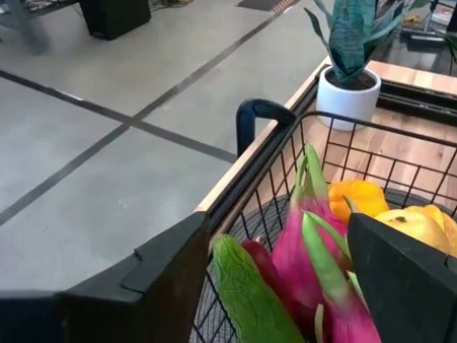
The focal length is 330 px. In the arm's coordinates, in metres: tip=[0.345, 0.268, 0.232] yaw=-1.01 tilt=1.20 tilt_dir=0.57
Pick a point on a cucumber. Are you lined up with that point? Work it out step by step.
Cucumber: pixel (248, 289)
Where the gripper would land if it went straight down: below the image
Error right in the image ~ -0.020 m
Error up in the image ~ 0.048 m
Image right, in the arm's axes = (cos(yaw), sin(yaw)) = (cos(-1.01), sin(-1.01)) = (0.532, -0.847)
Image up, in the arm's axes = (-sin(yaw), cos(yaw)) = (0.847, 0.532)
Move = error right * image right + error up * image up = -0.020 * (0.532, -0.847) + 0.048 * (0.847, 0.532) = (0.030, 0.042) m
Target = tip + move = (0.345, 0.268) + (0.030, 0.042) = (0.375, 0.310) m
Length of the move = sqrt(0.030**2 + 0.042**2) = 0.052 m
Lined up (within 0.02 m)? 0.052 >= 0.02, so no
